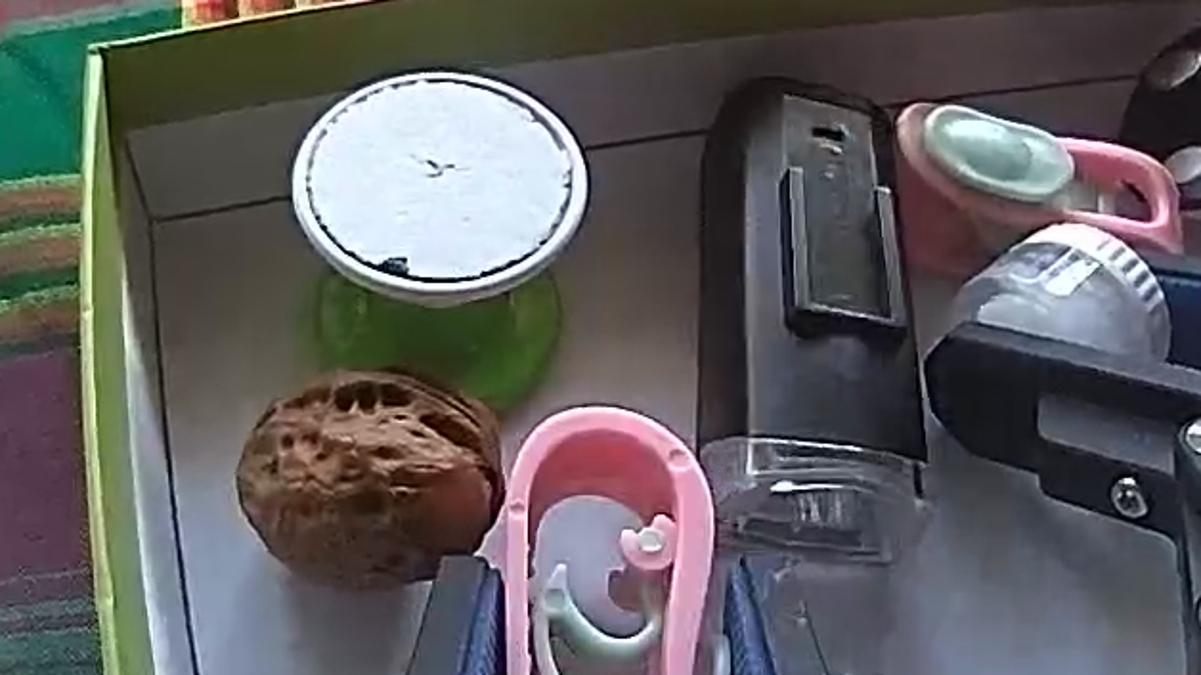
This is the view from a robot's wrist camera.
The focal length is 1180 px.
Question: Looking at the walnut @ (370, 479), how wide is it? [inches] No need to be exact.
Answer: About 1 in, judging by the image.

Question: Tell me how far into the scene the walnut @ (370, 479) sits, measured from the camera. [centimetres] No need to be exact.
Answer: Around 12 cm.

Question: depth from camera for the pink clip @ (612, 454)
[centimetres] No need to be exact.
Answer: Approximately 13 cm.

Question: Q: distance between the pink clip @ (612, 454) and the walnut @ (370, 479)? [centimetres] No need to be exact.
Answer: About 3 cm apart.

